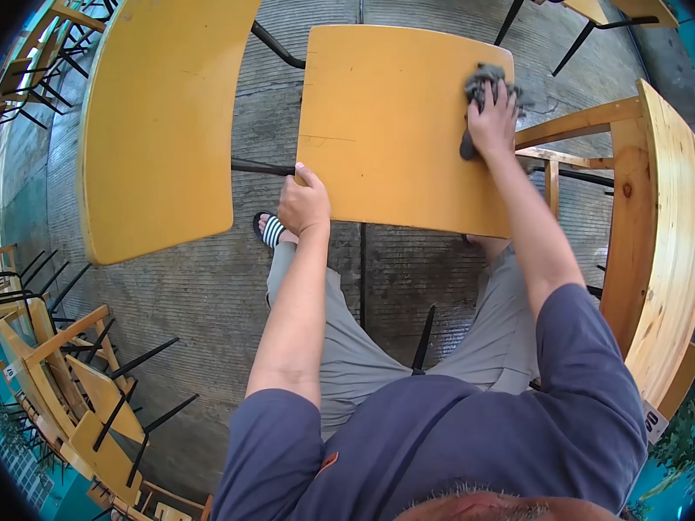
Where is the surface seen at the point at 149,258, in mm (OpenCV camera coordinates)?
(-882, -9, 945)

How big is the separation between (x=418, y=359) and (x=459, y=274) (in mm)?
385

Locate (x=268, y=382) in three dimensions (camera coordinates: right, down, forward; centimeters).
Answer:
(-8.9, 13.5, 26.6)

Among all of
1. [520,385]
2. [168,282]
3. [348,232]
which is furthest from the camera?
[168,282]

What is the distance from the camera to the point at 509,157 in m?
0.358

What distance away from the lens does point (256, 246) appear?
3.059 feet

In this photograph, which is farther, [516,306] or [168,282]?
[168,282]

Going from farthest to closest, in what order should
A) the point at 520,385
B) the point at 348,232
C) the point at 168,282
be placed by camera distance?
1. the point at 168,282
2. the point at 348,232
3. the point at 520,385

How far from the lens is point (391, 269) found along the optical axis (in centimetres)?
94.8

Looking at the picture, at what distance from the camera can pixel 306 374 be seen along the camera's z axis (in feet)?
0.988

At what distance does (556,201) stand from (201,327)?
1535mm

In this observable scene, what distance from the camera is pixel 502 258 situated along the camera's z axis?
1.756ft

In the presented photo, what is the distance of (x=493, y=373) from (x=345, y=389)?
27.2cm

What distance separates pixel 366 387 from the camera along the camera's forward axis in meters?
0.430

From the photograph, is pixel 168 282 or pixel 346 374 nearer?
pixel 346 374

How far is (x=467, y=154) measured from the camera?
441 millimetres

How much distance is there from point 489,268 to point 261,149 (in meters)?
0.805

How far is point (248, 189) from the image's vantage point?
87.5 centimetres

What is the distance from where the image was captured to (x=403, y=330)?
100.4cm

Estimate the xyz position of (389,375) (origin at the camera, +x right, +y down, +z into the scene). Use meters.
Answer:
(0.075, 0.210, 0.454)

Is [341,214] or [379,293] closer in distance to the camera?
[341,214]

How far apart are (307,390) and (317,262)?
7.18 inches

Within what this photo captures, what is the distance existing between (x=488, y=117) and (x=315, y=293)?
1.407 feet
